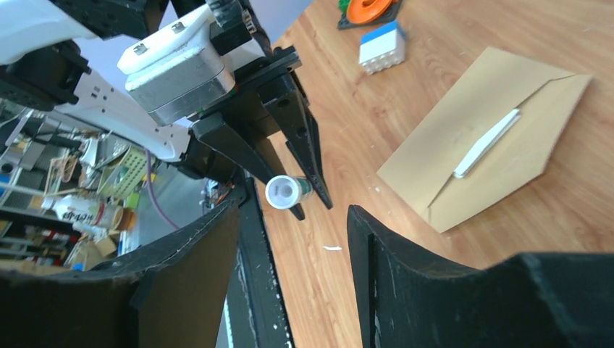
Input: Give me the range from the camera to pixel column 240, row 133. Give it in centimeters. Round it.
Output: 20
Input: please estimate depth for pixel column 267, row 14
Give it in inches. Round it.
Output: 29
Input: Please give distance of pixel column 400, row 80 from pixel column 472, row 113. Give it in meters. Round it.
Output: 0.13
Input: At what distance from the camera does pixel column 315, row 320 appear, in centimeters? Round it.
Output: 43
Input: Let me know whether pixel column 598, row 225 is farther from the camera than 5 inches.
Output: yes
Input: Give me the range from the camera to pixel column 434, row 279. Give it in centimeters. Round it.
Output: 5
